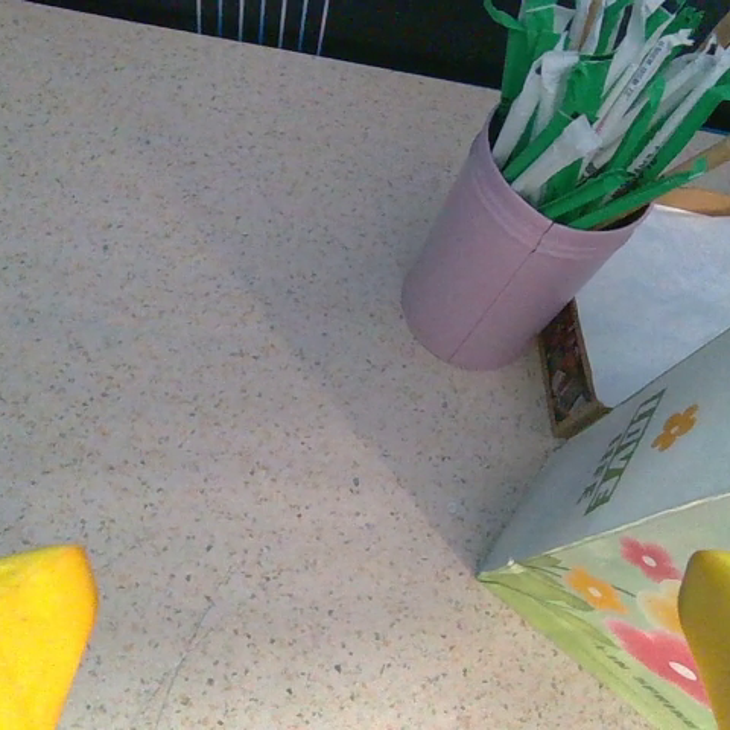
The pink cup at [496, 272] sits 26.9 cm from the gripper's fingertips.
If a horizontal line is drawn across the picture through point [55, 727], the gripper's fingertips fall above it.
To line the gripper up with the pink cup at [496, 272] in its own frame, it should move 6.2 cm to the right and 3.5 cm down.
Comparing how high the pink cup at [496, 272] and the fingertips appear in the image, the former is higher.
